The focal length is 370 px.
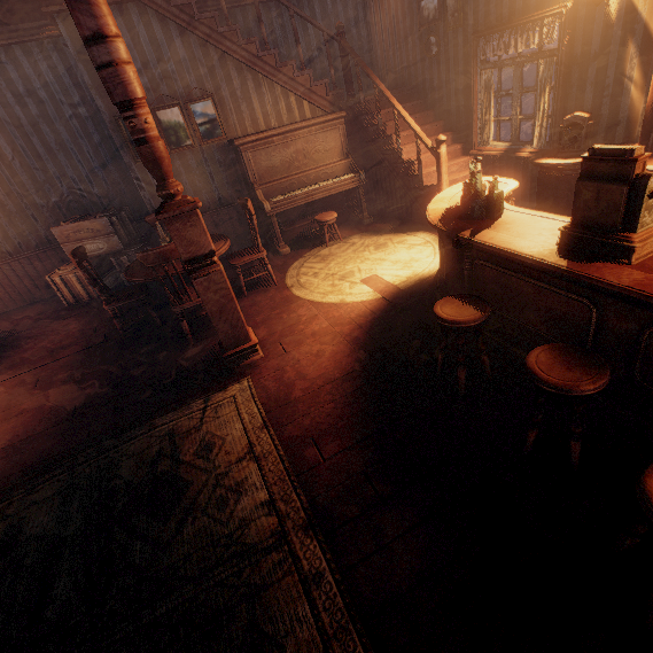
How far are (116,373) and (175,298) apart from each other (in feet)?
3.71

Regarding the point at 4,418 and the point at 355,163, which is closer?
the point at 4,418

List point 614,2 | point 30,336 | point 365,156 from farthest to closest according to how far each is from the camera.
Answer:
1. point 365,156
2. point 30,336
3. point 614,2

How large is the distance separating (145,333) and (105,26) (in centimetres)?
346

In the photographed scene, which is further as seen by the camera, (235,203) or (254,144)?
(235,203)

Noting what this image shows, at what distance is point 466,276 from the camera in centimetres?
325

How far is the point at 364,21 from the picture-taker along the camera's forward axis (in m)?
7.54

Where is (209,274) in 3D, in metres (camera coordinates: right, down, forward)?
(-1.06, -0.47, 3.41)

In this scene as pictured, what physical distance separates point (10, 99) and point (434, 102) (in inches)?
278

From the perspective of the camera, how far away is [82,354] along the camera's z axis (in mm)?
4997

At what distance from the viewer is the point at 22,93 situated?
20.1 feet

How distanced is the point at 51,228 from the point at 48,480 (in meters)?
4.94

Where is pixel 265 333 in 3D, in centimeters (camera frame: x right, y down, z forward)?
(-71, 8, 436)

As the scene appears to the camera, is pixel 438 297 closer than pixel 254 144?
Yes

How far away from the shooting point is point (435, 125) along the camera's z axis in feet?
21.5

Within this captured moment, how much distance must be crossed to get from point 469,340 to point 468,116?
4.67 m

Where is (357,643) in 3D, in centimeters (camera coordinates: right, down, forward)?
(15, 150, 173)

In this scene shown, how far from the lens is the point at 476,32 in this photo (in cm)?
527

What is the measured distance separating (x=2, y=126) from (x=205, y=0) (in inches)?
156

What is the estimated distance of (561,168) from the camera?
418cm

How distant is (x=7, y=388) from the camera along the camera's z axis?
4.67 meters

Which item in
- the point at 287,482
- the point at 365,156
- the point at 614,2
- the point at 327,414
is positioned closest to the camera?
the point at 287,482

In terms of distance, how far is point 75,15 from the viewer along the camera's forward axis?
246 centimetres
